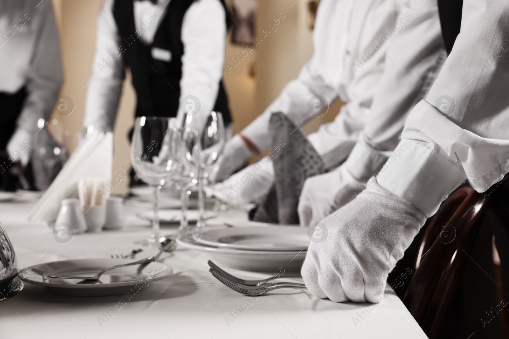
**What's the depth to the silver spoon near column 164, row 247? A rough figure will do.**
95 cm.

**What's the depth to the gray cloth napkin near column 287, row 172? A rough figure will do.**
116 cm.

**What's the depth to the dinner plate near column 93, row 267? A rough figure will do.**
80 cm.

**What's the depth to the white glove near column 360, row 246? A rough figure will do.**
73 cm.

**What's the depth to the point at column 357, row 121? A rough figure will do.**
169 cm.

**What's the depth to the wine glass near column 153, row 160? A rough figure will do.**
101 cm.

